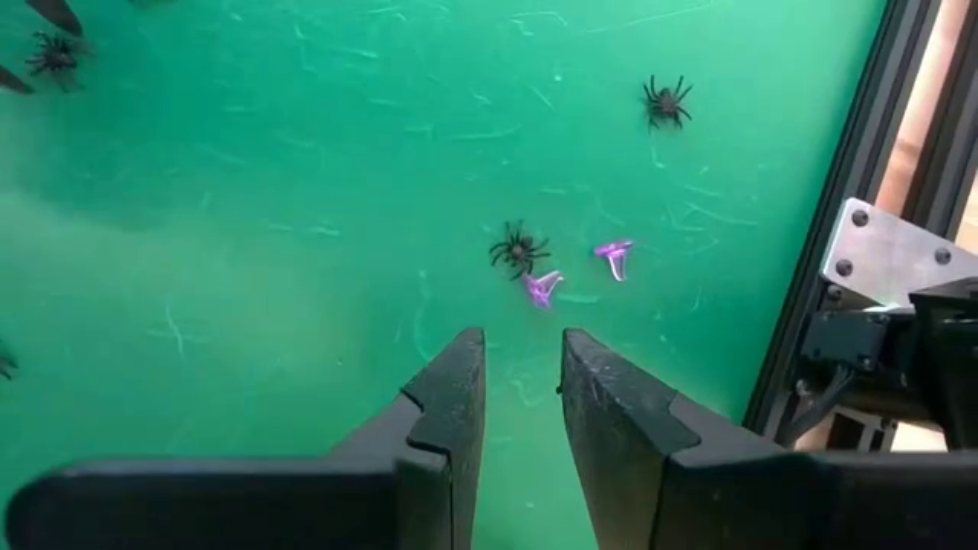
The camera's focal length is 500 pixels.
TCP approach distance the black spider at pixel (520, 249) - 170 millimetres.
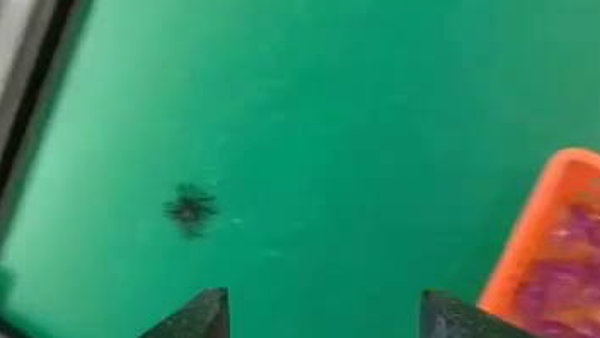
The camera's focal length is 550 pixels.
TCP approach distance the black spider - 225 millimetres.
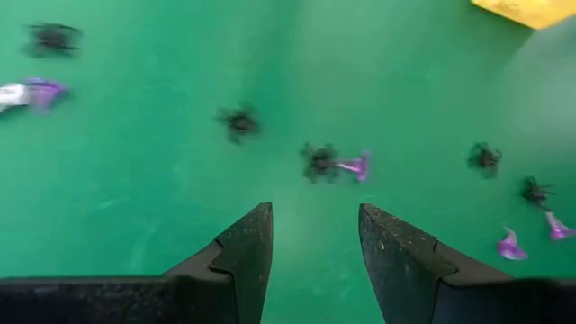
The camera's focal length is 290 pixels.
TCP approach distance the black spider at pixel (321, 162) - 117 millimetres.
